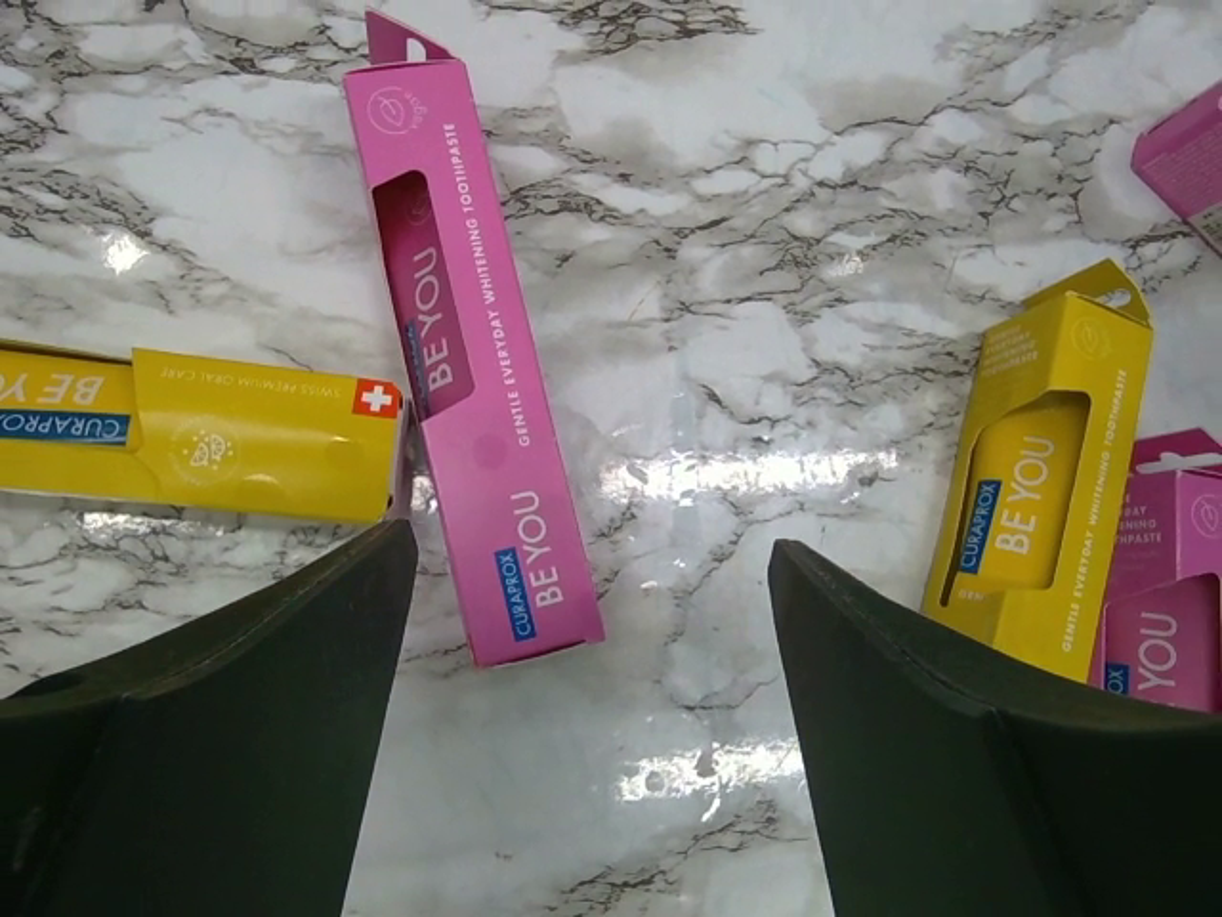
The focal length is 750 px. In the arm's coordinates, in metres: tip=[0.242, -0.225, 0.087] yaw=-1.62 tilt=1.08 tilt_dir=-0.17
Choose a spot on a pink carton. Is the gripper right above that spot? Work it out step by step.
Pink carton: pixel (520, 564)
Spot straight below the gripper: (558, 571)
Error right in the image ≈ -0.009 m
Error up in the image ≈ 0.002 m
Image right, in the arm's axes = (cos(yaw), sin(yaw)) = (cos(-1.62), sin(-1.62)) = (-0.049, -0.999)
Image up, in the arm's axes = (-sin(yaw), cos(yaw)) = (0.999, -0.049)
Move = error right · image right + error up · image up = -0.009 · (-0.049, -0.999) + 0.002 · (0.999, -0.049) = (0.002, 0.009) m
New position = tip + move = (0.242, -0.225) + (0.002, 0.009) = (0.244, -0.216) m
Distance to move = √(0.002² + 0.009²) = 0.009 m
Lined up (within 0.02 m)? 0.009 < 0.02, so yes
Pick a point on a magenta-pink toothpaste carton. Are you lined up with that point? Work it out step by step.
Magenta-pink toothpaste carton: pixel (1177, 153)
Spot straight below the gripper: (558, 571)
Error right in the image ≈ 0.229 m
Error up in the image ≈ 0.154 m
Image right, in the arm's axes = (cos(yaw), sin(yaw)) = (cos(-1.62), sin(-1.62)) = (-0.049, -0.999)
Image up, in the arm's axes = (-sin(yaw), cos(yaw)) = (0.999, -0.049)
Move = error right · image right + error up · image up = 0.229 · (-0.049, -0.999) + 0.154 · (0.999, -0.049) = (0.143, -0.236) m
New position = tip + move = (0.242, -0.225) + (0.143, -0.236) = (0.385, -0.461) m
Distance to move = √(0.143² + (-0.236)²) = 0.276 m
Lined up (within 0.02 m)? 0.276 ≥ 0.02, so no
